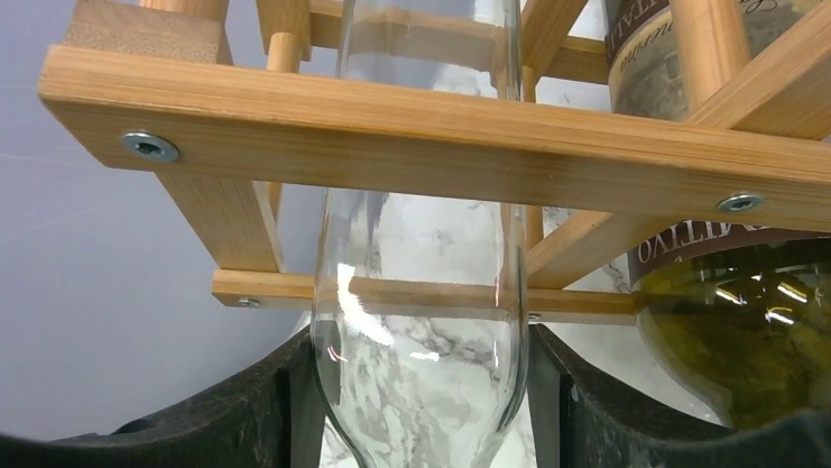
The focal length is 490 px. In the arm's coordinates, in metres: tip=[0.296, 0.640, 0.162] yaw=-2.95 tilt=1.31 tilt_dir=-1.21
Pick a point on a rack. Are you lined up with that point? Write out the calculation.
Rack: pixel (269, 128)
Going straight down, the gripper lands at: (431, 334)
Gap right in the image: about 0.033 m (measured parallel to the ground, though from here the point appears left of the landing spot)
Gap up in the image: about 0.006 m
Image right, in the arm's axes = (cos(yaw), sin(yaw)) = (cos(-2.95), sin(-2.95)) = (-0.982, -0.190)
Image up, in the arm's axes = (-sin(yaw), cos(yaw)) = (0.190, -0.982)
Move = gap right * image right + gap up * image up = 0.033 * (-0.982, -0.190) + 0.006 * (0.190, -0.982) = (-0.031, -0.012) m
Goal = tip + move = (0.296, 0.640) + (-0.031, -0.012) = (0.265, 0.628) m
Length of the move = sqrt((-0.031)^2 + (-0.012)^2) = 0.033 m
Lined up (within 0.02 m)? 0.033 >= 0.02, so no
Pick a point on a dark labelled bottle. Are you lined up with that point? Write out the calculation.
Dark labelled bottle: pixel (774, 308)
Going straight down, the gripper lands at: (431, 334)
Gap right in the image: about 0.089 m
Gap up in the image: about 0.000 m
Image right, in the arm's axes = (cos(yaw), sin(yaw)) = (cos(-2.95), sin(-2.95)) = (-0.982, -0.190)
Image up, in the arm's axes = (-sin(yaw), cos(yaw)) = (0.190, -0.982)
Move = gap right * image right + gap up * image up = 0.089 * (-0.982, -0.190) + 0.000 * (0.190, -0.982) = (-0.087, -0.017) m
Goal = tip + move = (0.296, 0.640) + (-0.087, -0.017) = (0.209, 0.623) m
Length of the move = sqrt((-0.087)^2 + (-0.017)^2) = 0.089 m
Lined up (within 0.02 m)? 0.089 >= 0.02, so no
